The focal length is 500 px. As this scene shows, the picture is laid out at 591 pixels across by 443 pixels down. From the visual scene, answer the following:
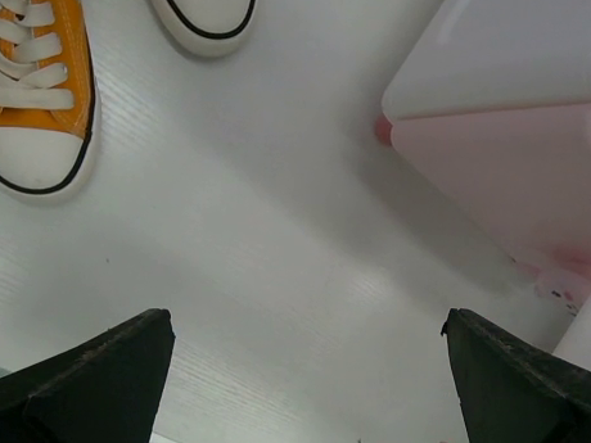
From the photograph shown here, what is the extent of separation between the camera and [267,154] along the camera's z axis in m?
0.434

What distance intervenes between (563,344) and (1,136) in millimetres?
335

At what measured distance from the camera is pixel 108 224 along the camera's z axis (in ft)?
1.292

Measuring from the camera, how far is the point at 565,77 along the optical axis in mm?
232

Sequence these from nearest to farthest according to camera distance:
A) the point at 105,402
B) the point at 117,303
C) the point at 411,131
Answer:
the point at 105,402, the point at 411,131, the point at 117,303

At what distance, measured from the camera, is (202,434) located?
0.442 m

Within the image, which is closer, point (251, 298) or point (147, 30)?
point (147, 30)

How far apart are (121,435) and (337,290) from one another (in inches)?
14.62

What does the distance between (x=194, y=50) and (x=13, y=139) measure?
0.139m

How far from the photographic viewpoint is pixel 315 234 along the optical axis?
1.508ft

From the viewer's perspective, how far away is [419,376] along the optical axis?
0.526 metres

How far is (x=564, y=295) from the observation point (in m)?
0.339

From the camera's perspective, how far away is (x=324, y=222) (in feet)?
1.515

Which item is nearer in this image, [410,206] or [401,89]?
[401,89]

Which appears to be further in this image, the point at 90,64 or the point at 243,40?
the point at 243,40

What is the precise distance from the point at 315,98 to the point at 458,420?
39.5cm

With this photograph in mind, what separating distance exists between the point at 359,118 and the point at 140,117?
0.615ft

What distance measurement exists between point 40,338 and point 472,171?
0.336 meters

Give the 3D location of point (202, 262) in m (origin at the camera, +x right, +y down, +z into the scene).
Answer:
(-0.077, 0.035, 0.424)

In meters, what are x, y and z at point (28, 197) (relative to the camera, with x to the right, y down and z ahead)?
(-0.173, -0.015, 0.340)

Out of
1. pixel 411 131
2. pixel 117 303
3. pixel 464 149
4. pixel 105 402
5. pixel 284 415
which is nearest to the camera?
pixel 105 402

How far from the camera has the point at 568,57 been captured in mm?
233

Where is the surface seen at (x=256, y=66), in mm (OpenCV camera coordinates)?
(-31, -125, 422)
